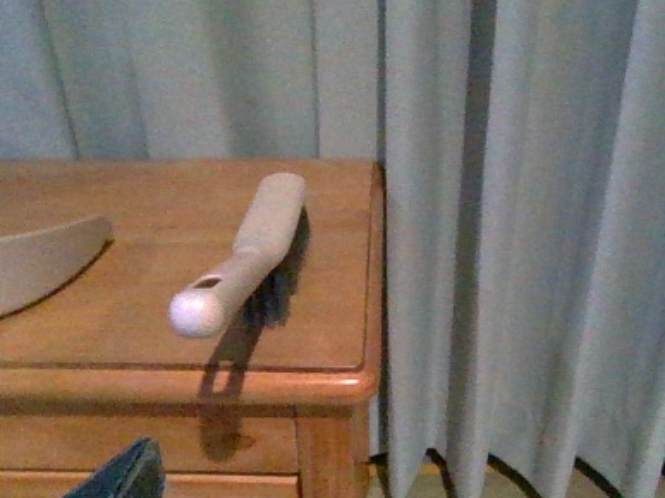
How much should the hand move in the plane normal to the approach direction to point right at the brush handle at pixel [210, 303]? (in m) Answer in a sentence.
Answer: You'd move 0.087 meters to the left and 0.085 meters down.
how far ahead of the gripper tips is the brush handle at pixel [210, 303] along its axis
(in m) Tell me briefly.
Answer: 0.200 meters in the pointing direction.
